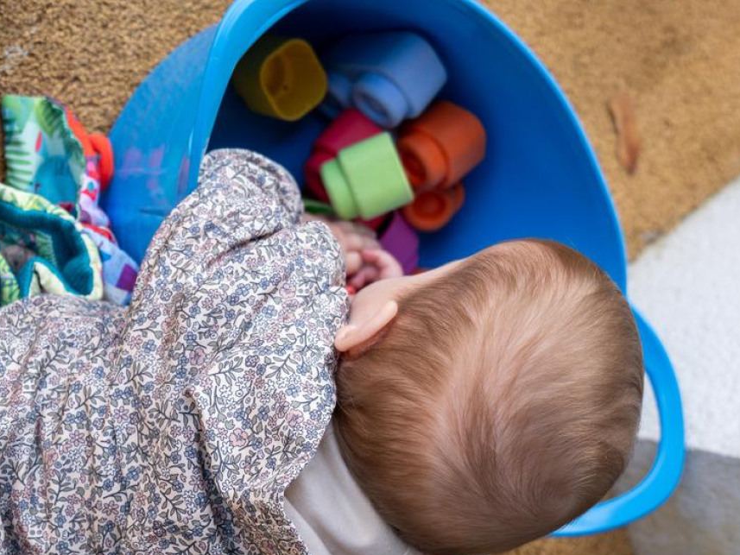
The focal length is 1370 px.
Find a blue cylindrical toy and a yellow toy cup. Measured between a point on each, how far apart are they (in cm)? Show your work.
Blue cylindrical toy: pixel (384, 75), depth: about 75.8 cm
Yellow toy cup: pixel (281, 78), depth: about 77.6 cm
Gap across the image: about 5.8 cm
Depth gap = 77.6 - 75.8 = 1.8 cm
Total distance = sqrt(gap across the image^2 + depth gap^2) = sqrt(5.8^2 + 1.8^2) = 6.1 cm
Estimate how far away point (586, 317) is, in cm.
56.8
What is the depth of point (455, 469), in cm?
55.5
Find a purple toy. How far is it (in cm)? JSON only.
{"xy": [401, 242], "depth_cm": 83.1}
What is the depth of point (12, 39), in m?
0.709
